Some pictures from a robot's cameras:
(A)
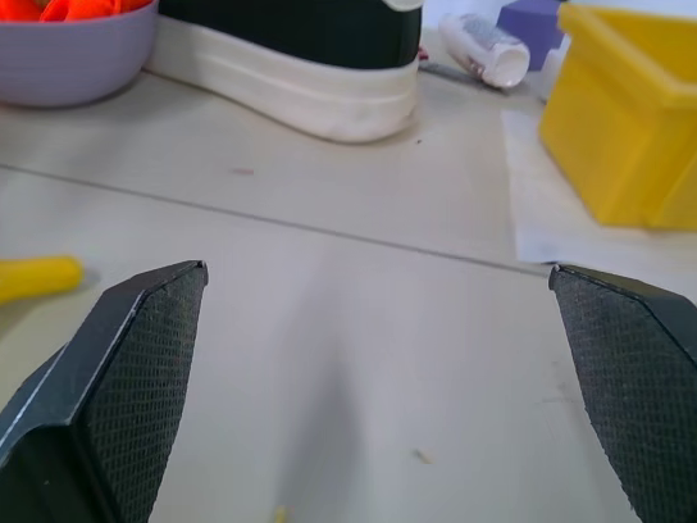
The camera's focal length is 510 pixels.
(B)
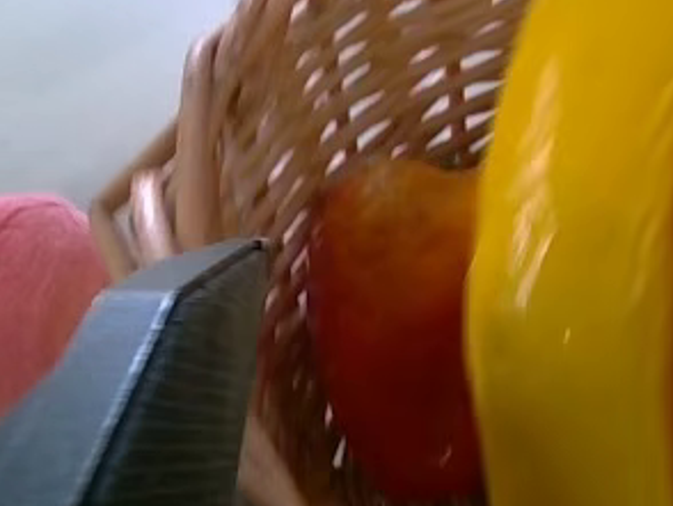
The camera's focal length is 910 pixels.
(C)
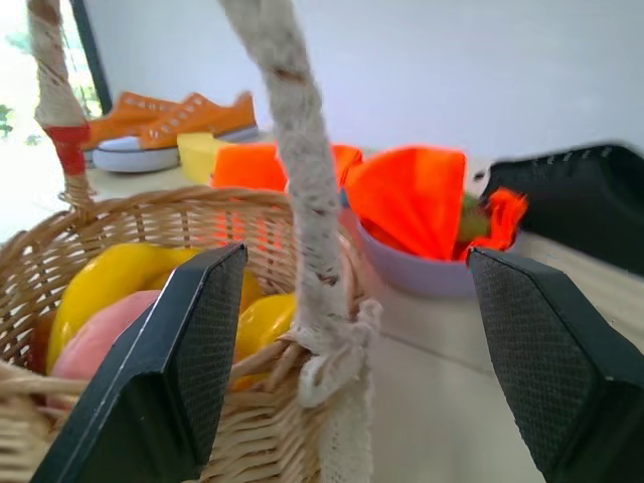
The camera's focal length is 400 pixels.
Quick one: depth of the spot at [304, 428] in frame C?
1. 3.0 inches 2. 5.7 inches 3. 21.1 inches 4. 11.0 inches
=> 2
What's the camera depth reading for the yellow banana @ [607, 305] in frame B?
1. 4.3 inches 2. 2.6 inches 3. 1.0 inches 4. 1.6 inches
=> 1
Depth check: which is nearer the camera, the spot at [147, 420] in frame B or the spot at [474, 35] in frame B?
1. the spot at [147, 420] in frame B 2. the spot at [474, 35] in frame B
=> 1
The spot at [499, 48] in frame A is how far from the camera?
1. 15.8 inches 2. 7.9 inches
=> 1
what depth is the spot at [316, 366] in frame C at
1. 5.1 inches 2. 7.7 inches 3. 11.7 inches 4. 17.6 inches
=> 1
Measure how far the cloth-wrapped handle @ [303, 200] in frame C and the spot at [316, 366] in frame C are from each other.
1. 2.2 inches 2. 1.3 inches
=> 1
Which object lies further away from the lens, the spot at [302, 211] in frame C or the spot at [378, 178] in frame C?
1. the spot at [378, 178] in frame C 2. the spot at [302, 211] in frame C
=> 1
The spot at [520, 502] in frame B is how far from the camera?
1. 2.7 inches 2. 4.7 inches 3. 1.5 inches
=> 2
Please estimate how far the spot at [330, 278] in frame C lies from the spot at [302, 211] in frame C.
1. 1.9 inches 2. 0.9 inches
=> 2
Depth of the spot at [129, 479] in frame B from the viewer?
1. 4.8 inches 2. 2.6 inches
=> 2
